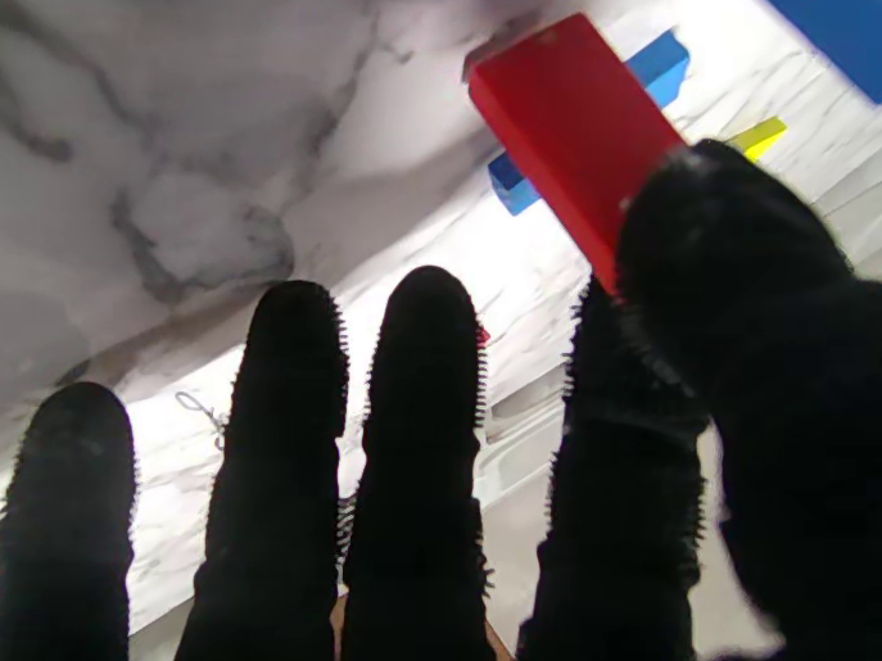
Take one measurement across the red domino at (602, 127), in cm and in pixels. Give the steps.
Real span ≈ 2.3 cm
Edge pixels: (529, 181), (650, 93)
Apparent span = √((650 - 529)² + (181 - 93)²) = 150 px
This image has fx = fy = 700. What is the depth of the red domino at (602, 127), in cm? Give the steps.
Distance from the camera = focal length · real span / apparent span = 700 · 2.3 / 150 = 10.7 cm
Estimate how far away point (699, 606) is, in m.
0.61
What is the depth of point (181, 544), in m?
0.32
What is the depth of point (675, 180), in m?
0.08
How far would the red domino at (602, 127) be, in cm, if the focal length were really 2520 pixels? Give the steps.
Distance from the camera = focal length · real span / apparent span = 2520 · 2.3 / 150 = 38.6 cm
